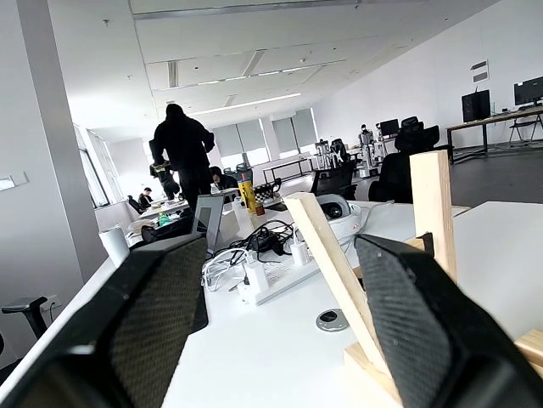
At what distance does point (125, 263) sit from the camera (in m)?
0.067

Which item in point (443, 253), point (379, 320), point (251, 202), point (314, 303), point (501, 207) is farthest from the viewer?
point (251, 202)

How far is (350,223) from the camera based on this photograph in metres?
0.710

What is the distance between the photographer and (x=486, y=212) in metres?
0.659

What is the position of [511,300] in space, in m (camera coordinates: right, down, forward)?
(0.331, 0.109, 0.362)

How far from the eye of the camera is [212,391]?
0.346 metres

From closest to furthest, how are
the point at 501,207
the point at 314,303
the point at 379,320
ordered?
the point at 379,320 < the point at 314,303 < the point at 501,207

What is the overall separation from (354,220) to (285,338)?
0.416 m

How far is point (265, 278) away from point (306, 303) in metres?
0.099

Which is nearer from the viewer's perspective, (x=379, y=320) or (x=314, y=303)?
(x=379, y=320)

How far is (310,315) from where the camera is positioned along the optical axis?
0.447m

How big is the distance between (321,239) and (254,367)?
24.4cm

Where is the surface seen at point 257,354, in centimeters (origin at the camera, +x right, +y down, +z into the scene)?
(-3.0, 19.9, 39.0)

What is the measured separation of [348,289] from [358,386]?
0.137 m

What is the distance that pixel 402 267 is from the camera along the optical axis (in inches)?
2.56

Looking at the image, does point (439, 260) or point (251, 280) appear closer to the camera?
point (439, 260)

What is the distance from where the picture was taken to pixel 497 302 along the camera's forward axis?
1.208 feet

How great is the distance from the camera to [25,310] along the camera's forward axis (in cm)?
108.0

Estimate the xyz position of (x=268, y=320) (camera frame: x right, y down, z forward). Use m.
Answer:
(-0.017, 0.176, 0.470)

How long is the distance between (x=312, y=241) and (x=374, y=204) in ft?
2.792

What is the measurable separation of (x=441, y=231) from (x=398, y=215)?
56.3 cm

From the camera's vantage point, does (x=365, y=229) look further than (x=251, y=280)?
Yes

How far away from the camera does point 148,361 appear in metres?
0.062
